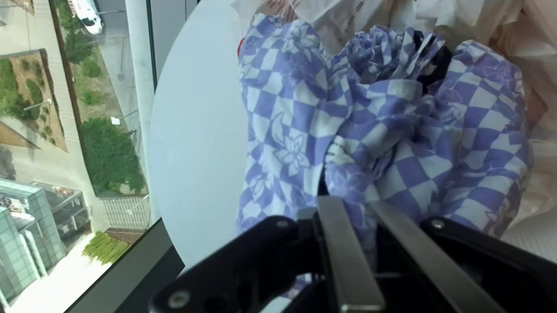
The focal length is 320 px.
Point x=387, y=220 — depth?
Around 11.1 cm.
Tell which is farther away: point x=510, y=238 or point x=105, y=291.
Point x=105, y=291.
Any idea how far the plastic bag located at x=375, y=18 is from point x=387, y=220?
Around 30.3 cm.
How far from point x=176, y=201 is point x=105, y=291?
Around 100.3 cm.
Relative to the plastic bag located at x=375, y=18, how far back does point x=176, y=201 sit?
Around 33.9 cm.
